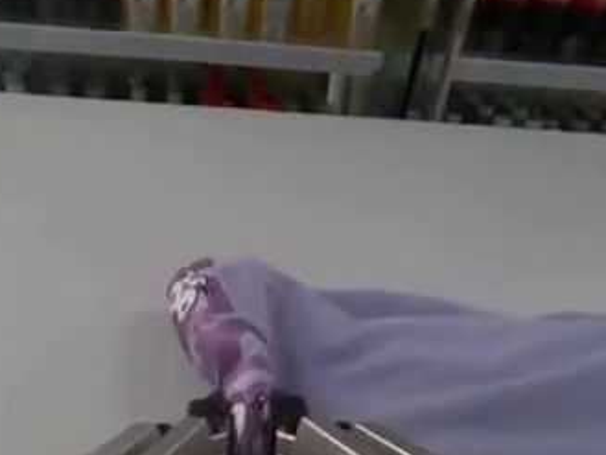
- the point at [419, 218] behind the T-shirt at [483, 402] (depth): 15 cm.
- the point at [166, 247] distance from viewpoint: 32 cm.
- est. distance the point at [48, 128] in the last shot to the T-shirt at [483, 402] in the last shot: 34 cm.
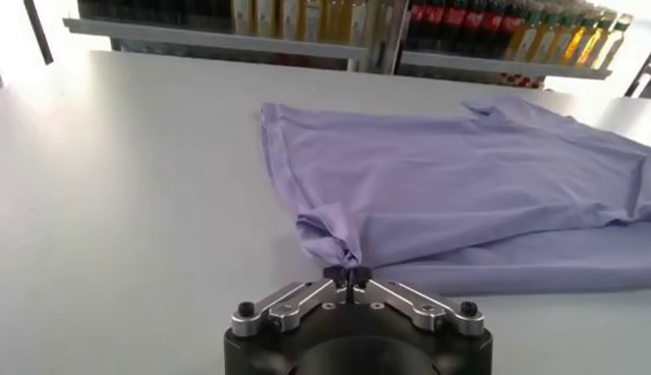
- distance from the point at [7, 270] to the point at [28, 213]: 5 cm.
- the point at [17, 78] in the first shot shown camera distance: 106 cm.
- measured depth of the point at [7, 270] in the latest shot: 19 cm.
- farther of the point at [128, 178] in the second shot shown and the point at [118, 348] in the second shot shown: The point at [128, 178] in the second shot shown.
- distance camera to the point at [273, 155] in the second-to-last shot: 45 cm.
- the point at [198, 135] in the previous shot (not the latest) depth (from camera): 46 cm.
